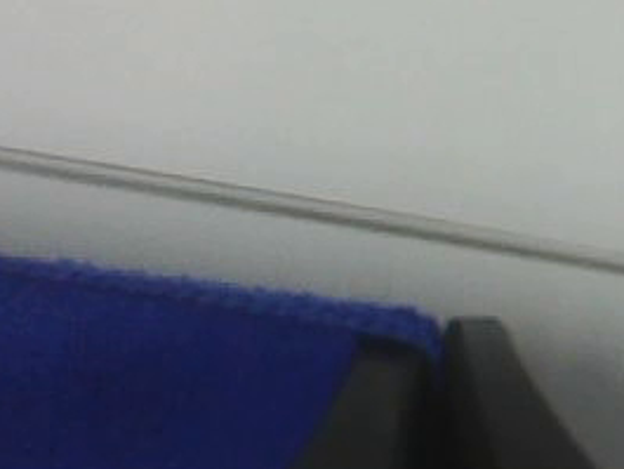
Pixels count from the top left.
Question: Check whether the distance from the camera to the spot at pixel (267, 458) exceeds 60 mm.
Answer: Yes

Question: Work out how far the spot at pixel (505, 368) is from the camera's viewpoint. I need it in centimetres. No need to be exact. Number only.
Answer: 11

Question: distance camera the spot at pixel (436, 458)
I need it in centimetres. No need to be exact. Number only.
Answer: 11

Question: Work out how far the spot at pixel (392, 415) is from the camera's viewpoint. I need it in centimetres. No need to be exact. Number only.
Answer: 10

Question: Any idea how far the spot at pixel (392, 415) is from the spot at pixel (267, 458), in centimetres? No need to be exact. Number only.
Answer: 4

